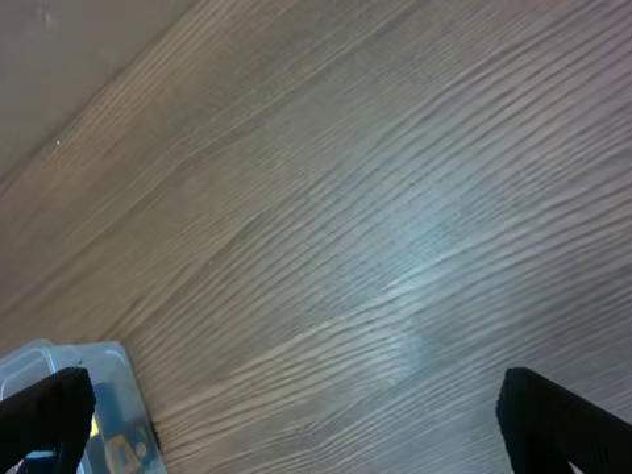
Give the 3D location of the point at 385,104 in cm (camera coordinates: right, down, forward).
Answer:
(6.1, -11.9, 38.7)

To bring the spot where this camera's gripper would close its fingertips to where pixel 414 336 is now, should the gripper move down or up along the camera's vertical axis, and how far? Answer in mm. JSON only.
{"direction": "down", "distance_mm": 48}

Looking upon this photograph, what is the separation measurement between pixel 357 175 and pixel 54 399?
33.4 centimetres

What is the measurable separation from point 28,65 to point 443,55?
42.5cm

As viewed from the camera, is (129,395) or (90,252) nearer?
(129,395)

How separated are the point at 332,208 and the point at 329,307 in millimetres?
90

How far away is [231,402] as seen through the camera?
16.21 inches

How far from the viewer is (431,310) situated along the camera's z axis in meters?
0.359

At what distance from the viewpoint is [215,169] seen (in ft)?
1.445

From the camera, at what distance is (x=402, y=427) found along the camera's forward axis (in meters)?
0.359

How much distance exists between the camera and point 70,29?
42.7 centimetres

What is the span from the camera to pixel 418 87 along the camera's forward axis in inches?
14.88

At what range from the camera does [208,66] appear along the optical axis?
1.490 ft

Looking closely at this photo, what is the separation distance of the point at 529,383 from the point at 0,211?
660mm

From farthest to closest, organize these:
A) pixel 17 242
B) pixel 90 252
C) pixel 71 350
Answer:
pixel 17 242 → pixel 90 252 → pixel 71 350

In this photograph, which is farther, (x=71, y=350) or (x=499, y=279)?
(x=71, y=350)

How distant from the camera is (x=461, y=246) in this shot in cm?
35.6

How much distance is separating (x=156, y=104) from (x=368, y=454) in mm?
419

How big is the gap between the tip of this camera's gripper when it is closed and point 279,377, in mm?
319

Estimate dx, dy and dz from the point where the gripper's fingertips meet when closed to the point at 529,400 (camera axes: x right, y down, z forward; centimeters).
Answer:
(4.8, -0.2, -0.9)

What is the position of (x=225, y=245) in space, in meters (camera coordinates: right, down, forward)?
(-0.092, 0.009, 0.429)

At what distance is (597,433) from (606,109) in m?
0.339

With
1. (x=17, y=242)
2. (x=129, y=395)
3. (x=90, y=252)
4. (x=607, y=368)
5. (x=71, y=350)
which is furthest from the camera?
(x=17, y=242)

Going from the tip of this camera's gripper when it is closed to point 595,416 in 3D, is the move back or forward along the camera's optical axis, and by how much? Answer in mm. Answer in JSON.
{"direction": "back", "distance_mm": 24}

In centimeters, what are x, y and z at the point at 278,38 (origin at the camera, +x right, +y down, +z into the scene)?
(-3.8, -20.0, 42.8)

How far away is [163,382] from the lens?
0.439 m
